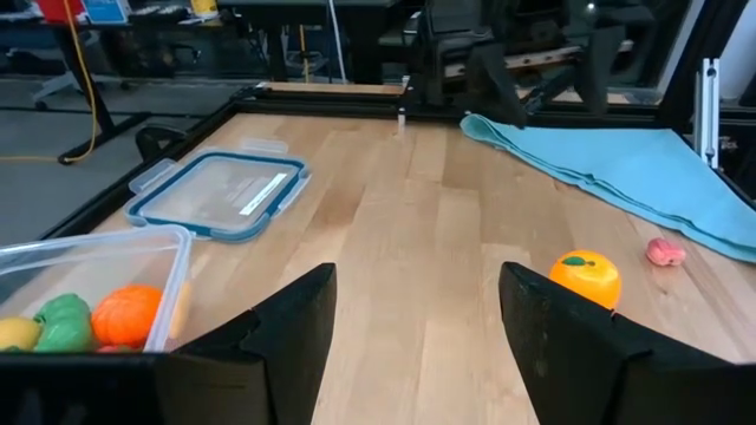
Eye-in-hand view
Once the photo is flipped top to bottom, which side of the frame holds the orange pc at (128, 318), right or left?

Left

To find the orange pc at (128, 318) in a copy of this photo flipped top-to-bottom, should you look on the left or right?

Left

